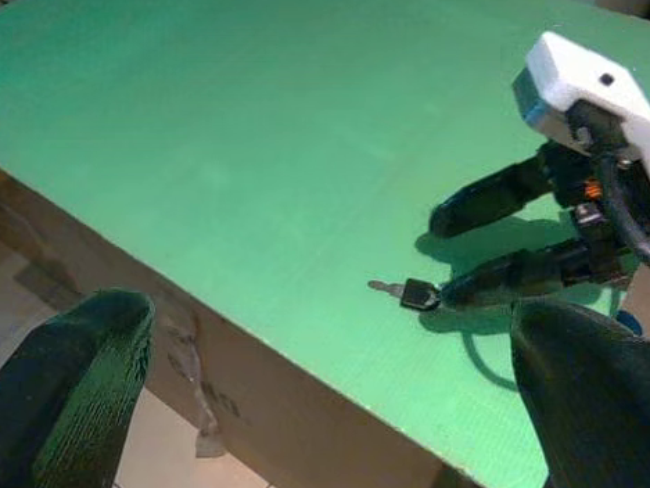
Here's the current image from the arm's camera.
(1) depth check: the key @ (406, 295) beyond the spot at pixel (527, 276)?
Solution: yes
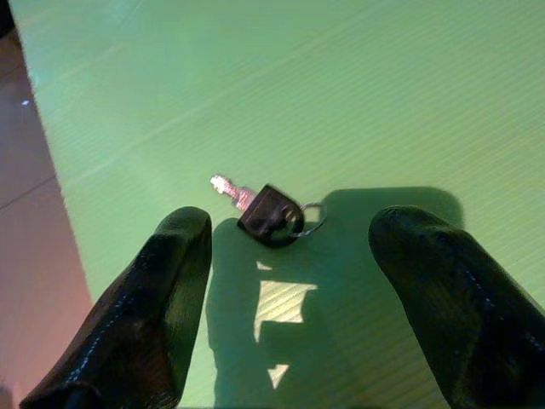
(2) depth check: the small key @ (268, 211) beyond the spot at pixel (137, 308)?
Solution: yes
